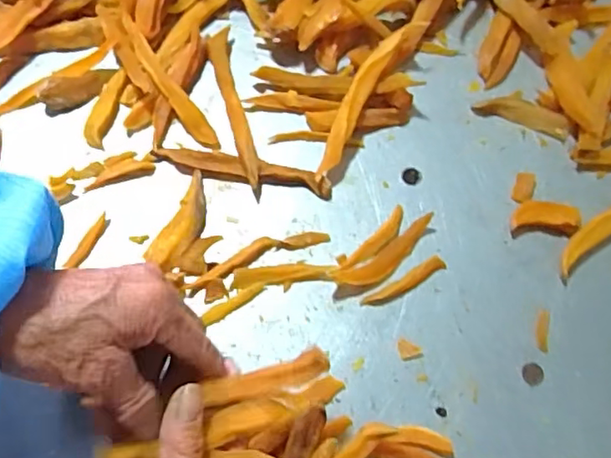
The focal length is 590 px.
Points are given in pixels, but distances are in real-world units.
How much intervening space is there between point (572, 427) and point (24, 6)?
515 mm

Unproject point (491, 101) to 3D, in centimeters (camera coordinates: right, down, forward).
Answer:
(15.3, -10.5, 48.7)

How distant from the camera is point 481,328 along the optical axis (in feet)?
1.392

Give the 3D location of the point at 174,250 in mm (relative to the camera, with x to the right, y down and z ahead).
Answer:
(-94, 15, 424)

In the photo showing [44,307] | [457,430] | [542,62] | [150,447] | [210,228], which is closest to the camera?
[44,307]

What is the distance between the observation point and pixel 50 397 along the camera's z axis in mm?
394

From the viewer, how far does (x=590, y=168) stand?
1.557ft

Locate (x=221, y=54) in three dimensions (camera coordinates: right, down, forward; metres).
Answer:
(-0.067, -0.140, 0.477)

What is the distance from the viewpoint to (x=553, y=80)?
1.610 feet

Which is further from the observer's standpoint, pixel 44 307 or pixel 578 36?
pixel 578 36

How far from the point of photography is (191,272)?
0.424 m

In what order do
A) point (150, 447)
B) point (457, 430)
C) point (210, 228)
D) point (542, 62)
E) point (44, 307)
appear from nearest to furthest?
point (44, 307)
point (150, 447)
point (457, 430)
point (210, 228)
point (542, 62)

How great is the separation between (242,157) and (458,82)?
0.644 feet

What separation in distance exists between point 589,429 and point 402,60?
1.041ft

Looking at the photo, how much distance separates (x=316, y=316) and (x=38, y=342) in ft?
0.661

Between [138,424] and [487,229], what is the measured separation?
0.288 metres

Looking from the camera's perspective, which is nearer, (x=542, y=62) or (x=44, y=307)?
(x=44, y=307)

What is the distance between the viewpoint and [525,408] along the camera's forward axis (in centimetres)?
40.8

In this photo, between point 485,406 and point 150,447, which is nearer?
point 150,447

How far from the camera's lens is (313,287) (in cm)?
42.6

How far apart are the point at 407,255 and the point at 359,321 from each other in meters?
0.061

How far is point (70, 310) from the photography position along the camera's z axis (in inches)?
10.80

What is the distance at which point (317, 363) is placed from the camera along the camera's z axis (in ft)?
1.102
